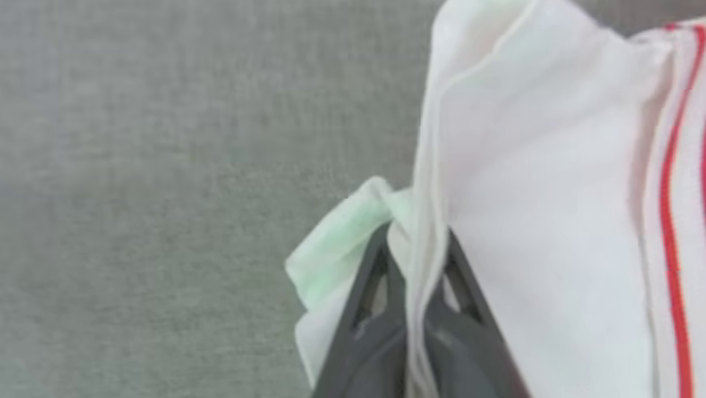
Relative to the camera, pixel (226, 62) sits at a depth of 175 millimeters.
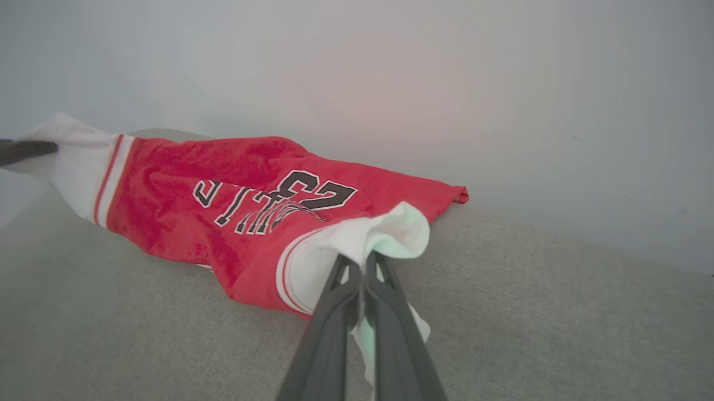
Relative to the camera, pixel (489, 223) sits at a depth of 284 millimeters.
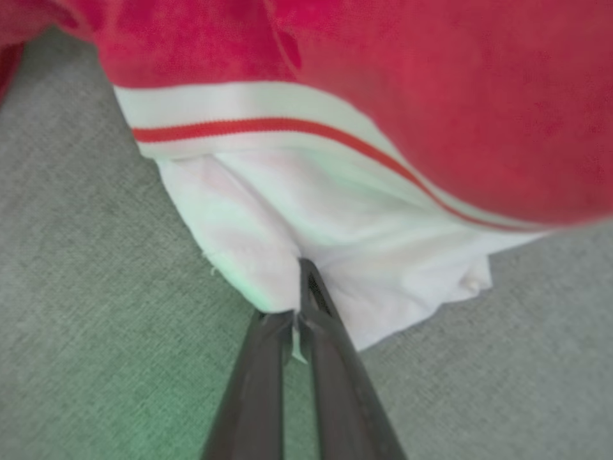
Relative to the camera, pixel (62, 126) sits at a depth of 79 millimeters.
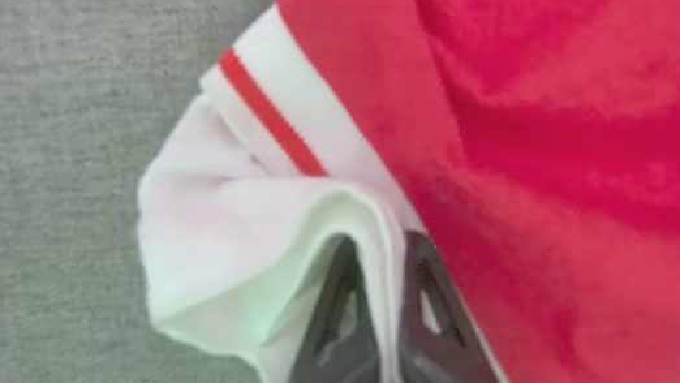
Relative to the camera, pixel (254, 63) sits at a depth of 104 millimeters.
